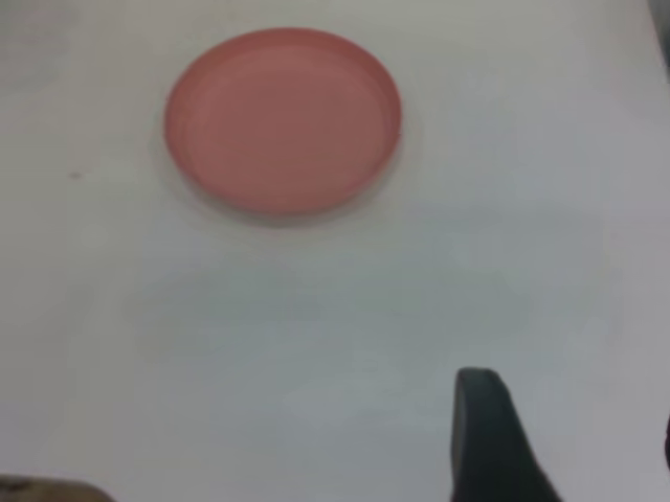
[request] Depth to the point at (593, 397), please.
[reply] About 44.2 cm.
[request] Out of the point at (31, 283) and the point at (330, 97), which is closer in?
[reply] The point at (31, 283).
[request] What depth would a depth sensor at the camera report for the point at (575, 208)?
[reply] About 51.5 cm.
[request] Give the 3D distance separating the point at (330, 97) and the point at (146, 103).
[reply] About 16.7 cm.
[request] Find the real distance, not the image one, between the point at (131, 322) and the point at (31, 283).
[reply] About 8.8 cm.
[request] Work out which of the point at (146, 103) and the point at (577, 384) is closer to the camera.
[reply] The point at (577, 384).
